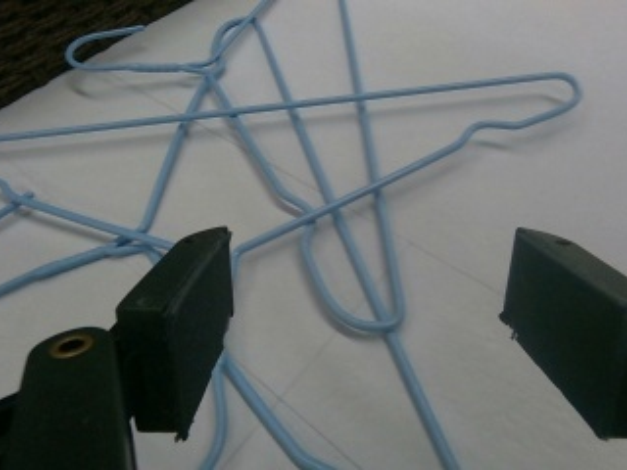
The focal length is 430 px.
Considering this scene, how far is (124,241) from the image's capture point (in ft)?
0.729

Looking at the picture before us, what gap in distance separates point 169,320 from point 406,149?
0.198 metres

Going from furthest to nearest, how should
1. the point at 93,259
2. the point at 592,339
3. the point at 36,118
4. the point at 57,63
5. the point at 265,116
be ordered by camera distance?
the point at 57,63, the point at 36,118, the point at 265,116, the point at 93,259, the point at 592,339

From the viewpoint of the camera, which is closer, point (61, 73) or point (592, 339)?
point (592, 339)

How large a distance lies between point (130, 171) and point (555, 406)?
0.797 ft

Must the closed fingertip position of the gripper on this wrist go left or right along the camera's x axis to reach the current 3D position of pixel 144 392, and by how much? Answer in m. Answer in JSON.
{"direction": "left", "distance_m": 0.041}

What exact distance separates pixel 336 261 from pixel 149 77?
20.7 cm

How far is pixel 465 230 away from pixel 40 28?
0.308m

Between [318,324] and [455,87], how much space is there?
179mm

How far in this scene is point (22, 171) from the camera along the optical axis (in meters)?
0.262

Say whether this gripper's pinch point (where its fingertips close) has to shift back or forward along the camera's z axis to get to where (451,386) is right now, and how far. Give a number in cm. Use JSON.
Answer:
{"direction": "forward", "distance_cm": 5.1}

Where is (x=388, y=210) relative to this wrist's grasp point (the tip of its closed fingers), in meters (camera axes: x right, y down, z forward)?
(0.025, -0.019, 0.105)

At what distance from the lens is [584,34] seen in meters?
0.288

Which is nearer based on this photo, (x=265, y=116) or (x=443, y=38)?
(x=265, y=116)

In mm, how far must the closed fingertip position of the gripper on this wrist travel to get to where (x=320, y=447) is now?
85

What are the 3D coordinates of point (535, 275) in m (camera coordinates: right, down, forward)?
(0.047, 0.008, 0.087)

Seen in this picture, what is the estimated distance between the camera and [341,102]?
0.270 m

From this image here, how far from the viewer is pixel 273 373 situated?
6.87 inches

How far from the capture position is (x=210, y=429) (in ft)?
0.539

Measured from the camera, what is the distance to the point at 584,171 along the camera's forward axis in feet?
0.715

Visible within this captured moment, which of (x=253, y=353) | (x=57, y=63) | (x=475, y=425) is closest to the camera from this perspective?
(x=475, y=425)

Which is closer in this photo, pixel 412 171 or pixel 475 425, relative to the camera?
pixel 475 425

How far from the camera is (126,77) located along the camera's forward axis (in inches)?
12.21

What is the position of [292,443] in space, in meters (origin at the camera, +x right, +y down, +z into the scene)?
(-0.007, 0.077, 0.158)

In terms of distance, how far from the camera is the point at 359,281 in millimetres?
195

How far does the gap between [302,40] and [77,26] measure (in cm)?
16.2

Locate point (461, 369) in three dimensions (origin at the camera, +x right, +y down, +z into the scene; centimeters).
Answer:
(5.9, 5.3, 16.7)
